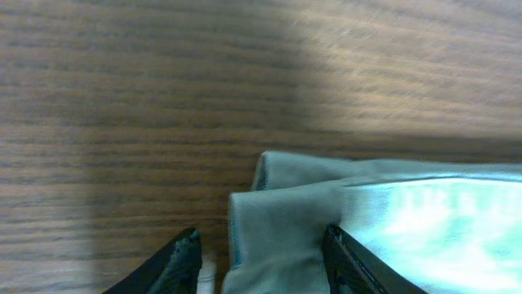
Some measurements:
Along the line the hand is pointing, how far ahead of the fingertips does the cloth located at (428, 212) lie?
roughly 19 mm
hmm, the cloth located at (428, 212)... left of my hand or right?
right
